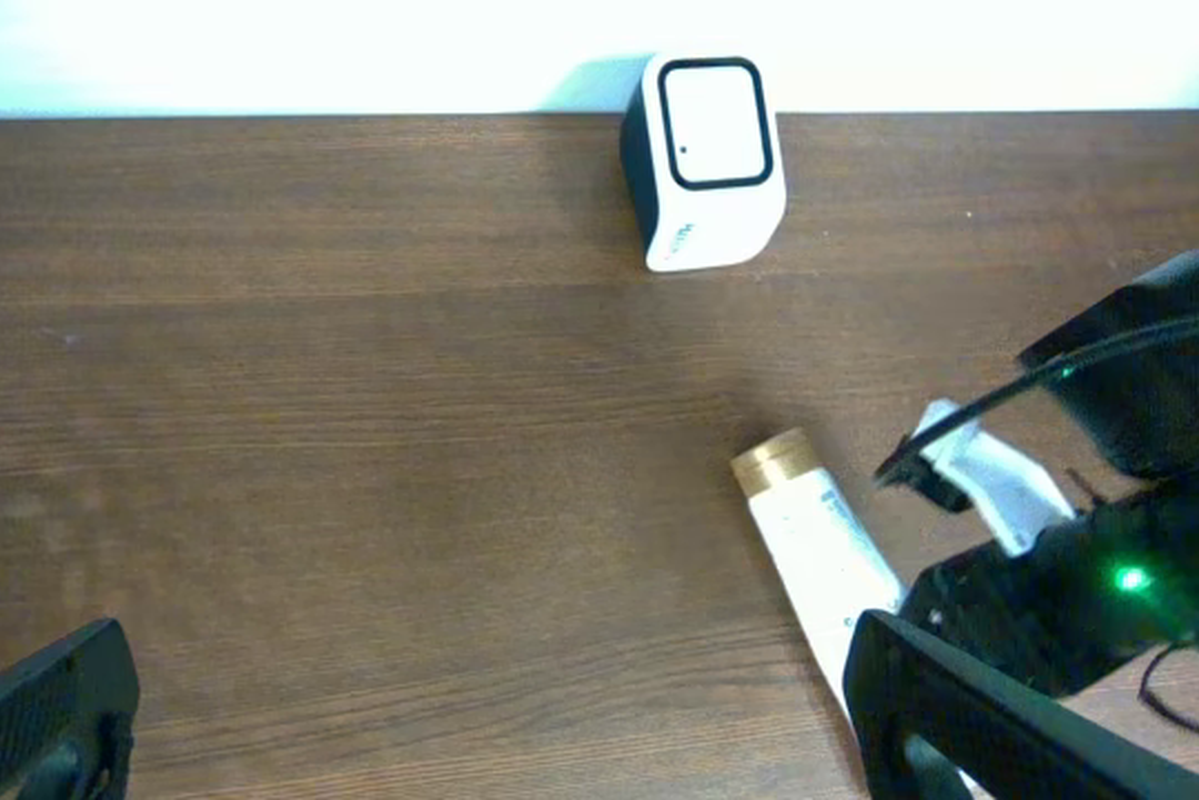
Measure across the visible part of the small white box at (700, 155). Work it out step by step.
Physical span ≈ 13.7 cm
Edges: (685, 56), (718, 265)
Apparent span = √((718 − 685)² + (265 − 56)²) = 212 px
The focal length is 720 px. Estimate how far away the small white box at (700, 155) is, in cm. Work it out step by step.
Distance from the camera = focal length × physical span ÷ apparent span = 720 × 13.7 ÷ 212 = 46.5 cm
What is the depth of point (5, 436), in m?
0.413
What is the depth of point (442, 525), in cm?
42.8
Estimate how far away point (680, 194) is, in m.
0.454
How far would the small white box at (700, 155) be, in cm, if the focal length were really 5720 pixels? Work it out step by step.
Distance from the camera = focal length × physical span ÷ apparent span = 5720 × 13.7 ÷ 212 = 369.6 cm
